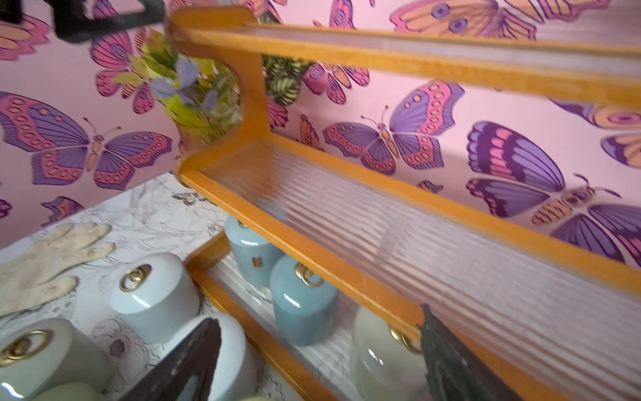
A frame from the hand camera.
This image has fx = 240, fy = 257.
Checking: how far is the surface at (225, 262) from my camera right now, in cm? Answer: About 38 centimetres.
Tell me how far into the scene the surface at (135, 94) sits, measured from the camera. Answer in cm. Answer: About 54 centimetres.
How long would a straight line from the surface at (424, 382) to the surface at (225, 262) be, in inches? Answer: About 12 inches.
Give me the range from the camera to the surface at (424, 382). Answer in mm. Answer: About 194 millimetres.
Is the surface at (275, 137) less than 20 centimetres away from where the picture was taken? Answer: No.
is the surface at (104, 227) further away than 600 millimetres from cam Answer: No.
